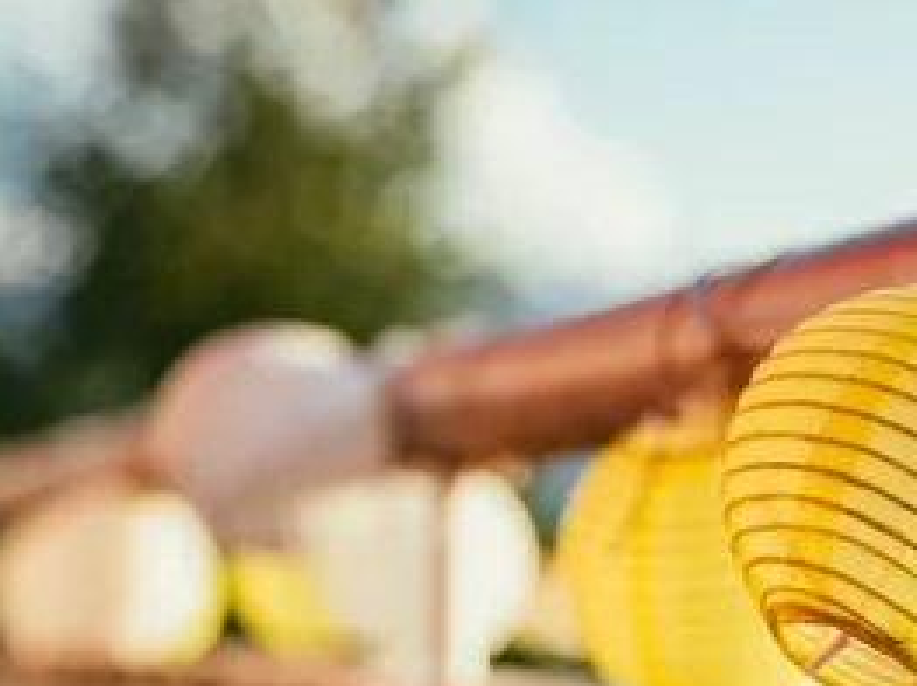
To grasp the white lantern located at (400,565), the gripper must open about 7.3 cm.
The white lantern located at (400,565) appears at a camera distance of 109.0 cm.
